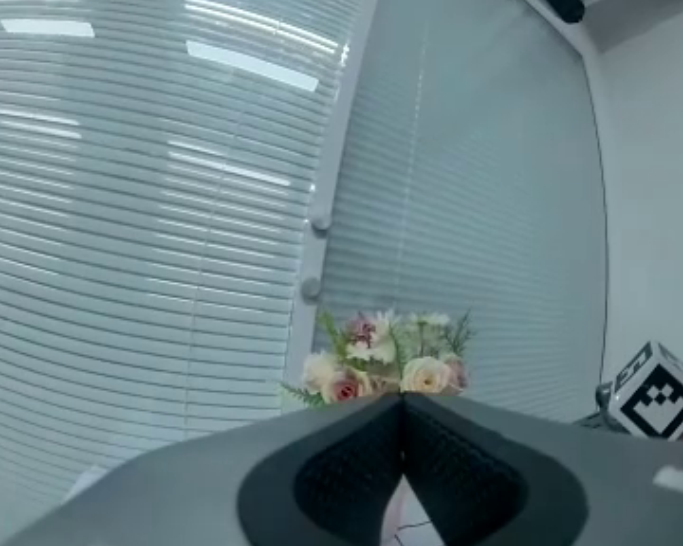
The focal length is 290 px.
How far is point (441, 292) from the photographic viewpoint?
0.563 metres

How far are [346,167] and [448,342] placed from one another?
14.50 inches

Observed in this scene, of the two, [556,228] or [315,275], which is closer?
[315,275]

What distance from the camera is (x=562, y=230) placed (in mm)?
708

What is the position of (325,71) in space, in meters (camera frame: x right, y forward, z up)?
(-0.048, 0.500, 0.397)

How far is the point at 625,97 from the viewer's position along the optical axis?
0.867 m

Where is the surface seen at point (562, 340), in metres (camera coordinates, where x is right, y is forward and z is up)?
(0.652, 0.689, -0.217)

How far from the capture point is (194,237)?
436 millimetres

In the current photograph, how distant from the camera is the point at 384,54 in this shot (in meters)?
0.545

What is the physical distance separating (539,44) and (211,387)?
4.898 ft

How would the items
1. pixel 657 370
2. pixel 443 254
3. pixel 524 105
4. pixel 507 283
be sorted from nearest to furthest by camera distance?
pixel 657 370, pixel 443 254, pixel 507 283, pixel 524 105

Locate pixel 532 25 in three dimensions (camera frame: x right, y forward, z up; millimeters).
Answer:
(722, 756, 1027)

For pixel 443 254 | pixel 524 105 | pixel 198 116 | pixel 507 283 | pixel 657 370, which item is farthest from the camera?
pixel 524 105

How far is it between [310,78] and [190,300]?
1.463 ft

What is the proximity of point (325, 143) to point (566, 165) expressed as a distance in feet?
2.743

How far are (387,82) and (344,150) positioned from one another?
0.211 metres

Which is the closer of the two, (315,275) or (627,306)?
(315,275)

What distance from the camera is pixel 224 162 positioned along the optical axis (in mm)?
450

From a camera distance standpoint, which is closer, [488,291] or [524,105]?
[488,291]

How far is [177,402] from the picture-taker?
420 mm

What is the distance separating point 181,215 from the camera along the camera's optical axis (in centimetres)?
43.0

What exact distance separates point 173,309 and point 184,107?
1.073 ft

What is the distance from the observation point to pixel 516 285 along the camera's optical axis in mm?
634
